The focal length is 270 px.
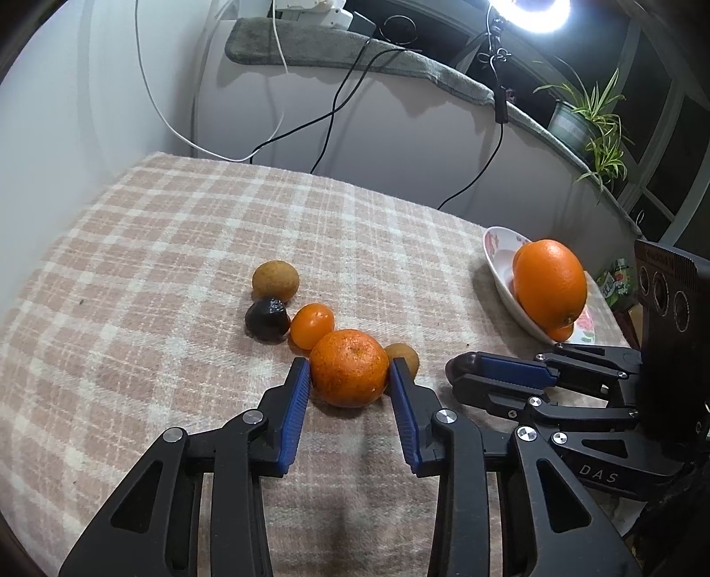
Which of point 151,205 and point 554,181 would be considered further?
point 554,181

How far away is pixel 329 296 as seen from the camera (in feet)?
0.602

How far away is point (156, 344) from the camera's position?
120mm

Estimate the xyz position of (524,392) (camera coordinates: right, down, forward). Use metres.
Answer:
(0.090, 0.050, 0.113)

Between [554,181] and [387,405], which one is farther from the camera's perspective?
[554,181]

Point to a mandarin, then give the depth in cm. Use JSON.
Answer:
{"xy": [349, 375], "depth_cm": 11.4}

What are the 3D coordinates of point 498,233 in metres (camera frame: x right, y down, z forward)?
(0.172, -0.072, 0.277)

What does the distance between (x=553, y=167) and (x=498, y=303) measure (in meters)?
0.424

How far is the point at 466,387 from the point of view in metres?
0.135

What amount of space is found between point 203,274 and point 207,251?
0.024 m

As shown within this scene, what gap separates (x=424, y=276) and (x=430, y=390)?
0.482 ft

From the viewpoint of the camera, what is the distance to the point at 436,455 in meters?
0.067

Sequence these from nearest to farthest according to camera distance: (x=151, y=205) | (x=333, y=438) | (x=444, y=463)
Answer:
(x=444, y=463) → (x=333, y=438) → (x=151, y=205)

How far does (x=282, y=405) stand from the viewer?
0.086m

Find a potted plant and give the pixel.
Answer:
[590, 120]

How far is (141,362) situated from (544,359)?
23.4cm

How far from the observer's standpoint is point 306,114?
0.363m

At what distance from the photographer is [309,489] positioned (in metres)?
0.100

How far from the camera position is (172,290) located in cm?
14.5
